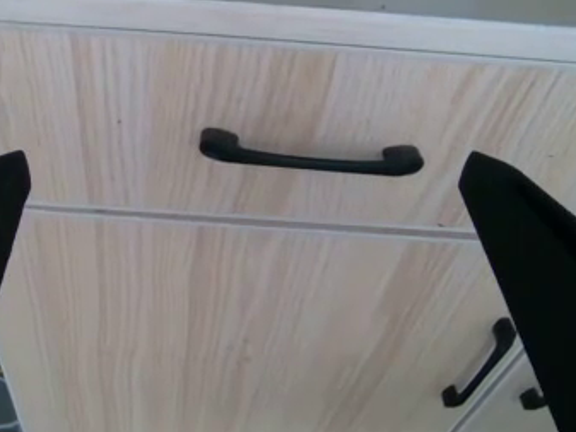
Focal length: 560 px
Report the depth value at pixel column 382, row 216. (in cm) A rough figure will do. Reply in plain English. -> The distance between the lens and pixel column 382, row 216 is 37 centimeters.
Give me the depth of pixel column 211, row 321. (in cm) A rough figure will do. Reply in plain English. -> Pixel column 211, row 321 lies at roughly 45 centimeters from the camera.
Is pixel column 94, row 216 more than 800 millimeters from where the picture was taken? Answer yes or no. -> no
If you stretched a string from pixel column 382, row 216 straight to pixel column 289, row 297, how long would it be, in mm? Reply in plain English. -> Measured in 3D, the distance from pixel column 382, row 216 to pixel column 289, row 297 is 101 millimeters.
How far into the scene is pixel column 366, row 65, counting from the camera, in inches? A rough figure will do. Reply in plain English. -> Relative to the camera, pixel column 366, row 65 sits at a depth of 11 inches.
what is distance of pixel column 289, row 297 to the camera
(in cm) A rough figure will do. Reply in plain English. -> From the viewpoint of this photo, pixel column 289, row 297 is 43 centimeters away.
